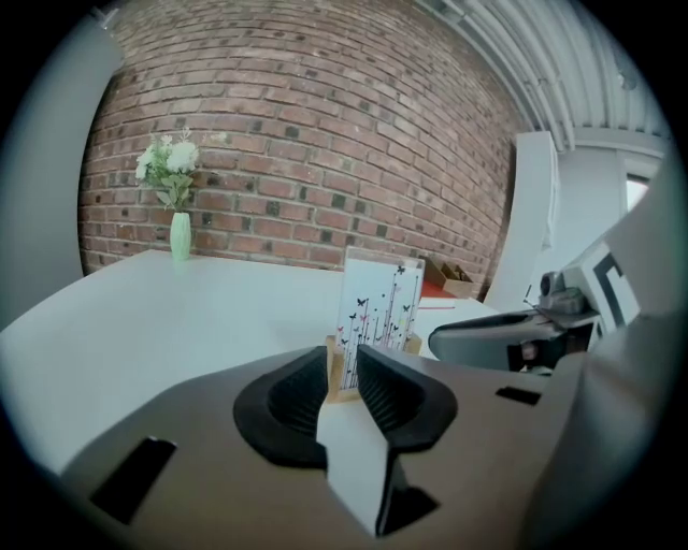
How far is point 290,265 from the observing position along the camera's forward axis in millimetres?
498

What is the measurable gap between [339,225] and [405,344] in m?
0.423

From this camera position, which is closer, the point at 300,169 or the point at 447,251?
the point at 300,169

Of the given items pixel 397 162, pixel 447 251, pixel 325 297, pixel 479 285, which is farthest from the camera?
pixel 479 285

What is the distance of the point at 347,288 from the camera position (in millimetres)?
129

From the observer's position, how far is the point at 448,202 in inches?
24.46

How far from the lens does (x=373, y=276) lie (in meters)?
0.137

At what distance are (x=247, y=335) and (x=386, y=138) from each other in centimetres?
66.3

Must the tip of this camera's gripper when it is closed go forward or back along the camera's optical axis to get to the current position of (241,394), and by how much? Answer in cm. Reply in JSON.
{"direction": "back", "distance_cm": 6.3}

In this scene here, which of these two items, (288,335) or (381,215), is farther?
(381,215)

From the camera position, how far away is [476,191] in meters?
0.666

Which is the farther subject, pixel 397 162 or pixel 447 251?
pixel 447 251

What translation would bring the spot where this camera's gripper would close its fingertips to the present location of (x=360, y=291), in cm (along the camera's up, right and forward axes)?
(3.6, 0.7, 2.4)

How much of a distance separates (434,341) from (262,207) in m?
0.490

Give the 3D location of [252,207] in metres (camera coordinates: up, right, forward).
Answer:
(0.180, -0.257, 0.410)

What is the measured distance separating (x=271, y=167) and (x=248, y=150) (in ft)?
0.271

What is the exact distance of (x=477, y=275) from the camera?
88.5cm

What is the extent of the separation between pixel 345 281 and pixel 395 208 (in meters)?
0.517

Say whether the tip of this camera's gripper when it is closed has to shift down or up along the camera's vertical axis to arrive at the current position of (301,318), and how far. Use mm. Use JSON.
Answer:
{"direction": "down", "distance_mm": 25}

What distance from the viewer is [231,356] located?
0.150 meters

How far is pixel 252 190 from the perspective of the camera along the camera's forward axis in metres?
0.394

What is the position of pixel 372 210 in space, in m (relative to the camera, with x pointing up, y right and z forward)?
(0.207, 0.101, 0.525)

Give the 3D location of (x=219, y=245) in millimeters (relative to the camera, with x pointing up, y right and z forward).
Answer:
(75, -362, 409)

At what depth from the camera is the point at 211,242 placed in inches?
15.65

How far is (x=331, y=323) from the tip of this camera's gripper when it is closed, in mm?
157

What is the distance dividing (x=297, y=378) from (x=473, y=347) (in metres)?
0.111

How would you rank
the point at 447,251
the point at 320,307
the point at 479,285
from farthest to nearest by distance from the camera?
1. the point at 479,285
2. the point at 447,251
3. the point at 320,307
